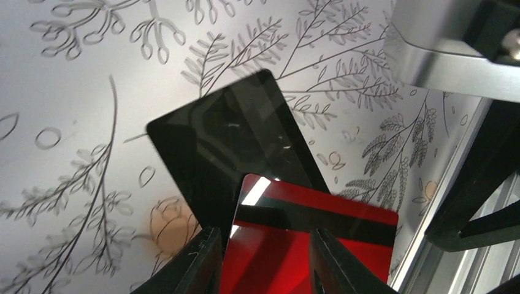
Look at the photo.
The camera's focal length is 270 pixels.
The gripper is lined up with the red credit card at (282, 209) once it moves 7 millimetres to the right and 3 millimetres up.
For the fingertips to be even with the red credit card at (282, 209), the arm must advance 15 millimetres.
